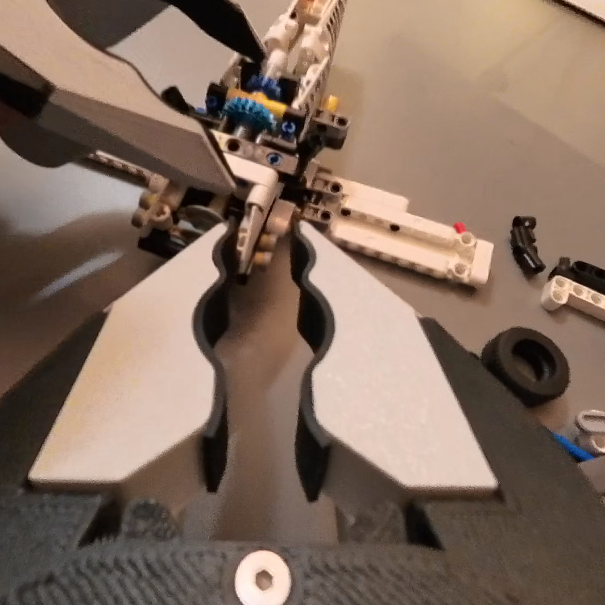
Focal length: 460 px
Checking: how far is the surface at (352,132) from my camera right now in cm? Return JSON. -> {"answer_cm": 25.5}
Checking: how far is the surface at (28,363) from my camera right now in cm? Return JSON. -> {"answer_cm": 16.8}
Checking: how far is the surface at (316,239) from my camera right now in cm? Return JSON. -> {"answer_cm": 11.9}
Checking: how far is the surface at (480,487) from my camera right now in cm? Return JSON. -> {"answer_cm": 6.8}
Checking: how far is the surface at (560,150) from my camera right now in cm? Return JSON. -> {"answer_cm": 27.4}
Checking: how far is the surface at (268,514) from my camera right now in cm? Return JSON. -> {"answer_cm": 16.1}
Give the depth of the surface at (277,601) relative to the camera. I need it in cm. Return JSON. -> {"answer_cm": 5.4}
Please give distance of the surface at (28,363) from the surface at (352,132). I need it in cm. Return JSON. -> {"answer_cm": 19.8}
